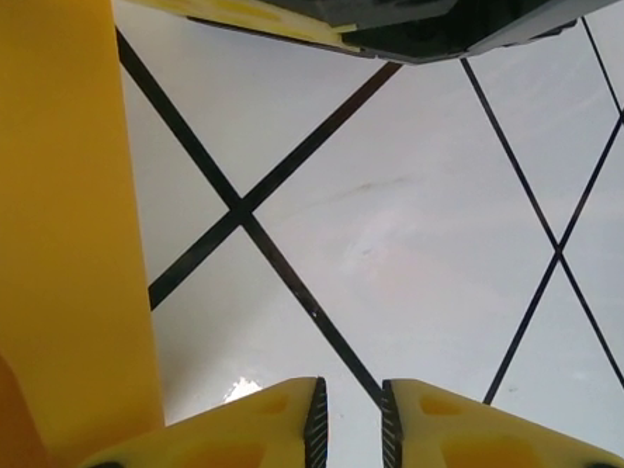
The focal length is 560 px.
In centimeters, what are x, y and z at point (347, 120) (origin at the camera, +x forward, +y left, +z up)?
(14.4, -1.0, 3.0)

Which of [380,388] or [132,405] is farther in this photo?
[380,388]

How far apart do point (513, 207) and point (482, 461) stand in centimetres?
13.6

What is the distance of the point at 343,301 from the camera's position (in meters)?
0.139

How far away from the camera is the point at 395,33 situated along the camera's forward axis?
0.091m

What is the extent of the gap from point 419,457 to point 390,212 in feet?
0.303

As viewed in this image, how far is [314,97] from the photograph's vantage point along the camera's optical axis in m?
0.137

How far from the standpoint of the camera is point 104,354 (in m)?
0.100

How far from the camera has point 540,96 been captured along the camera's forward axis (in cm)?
21.0

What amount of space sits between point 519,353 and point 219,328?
0.115 metres

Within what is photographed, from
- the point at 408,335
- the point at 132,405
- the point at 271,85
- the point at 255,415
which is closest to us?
the point at 255,415

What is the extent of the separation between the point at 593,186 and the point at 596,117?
34 millimetres

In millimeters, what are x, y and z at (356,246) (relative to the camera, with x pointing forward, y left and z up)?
(143, -12, -3)

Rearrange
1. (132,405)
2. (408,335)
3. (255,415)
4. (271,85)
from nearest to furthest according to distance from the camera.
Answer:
(255,415) → (132,405) → (271,85) → (408,335)

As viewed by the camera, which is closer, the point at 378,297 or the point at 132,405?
the point at 132,405

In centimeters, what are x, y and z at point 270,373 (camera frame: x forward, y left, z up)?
(12.5, 0.9, -3.0)

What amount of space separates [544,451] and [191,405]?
0.230ft

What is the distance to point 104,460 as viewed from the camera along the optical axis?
6.7 centimetres

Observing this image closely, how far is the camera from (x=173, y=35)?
114mm

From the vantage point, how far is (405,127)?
158 millimetres

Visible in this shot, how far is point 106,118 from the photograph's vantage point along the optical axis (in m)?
0.100

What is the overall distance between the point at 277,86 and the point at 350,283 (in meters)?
0.052

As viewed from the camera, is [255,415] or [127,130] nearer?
[255,415]
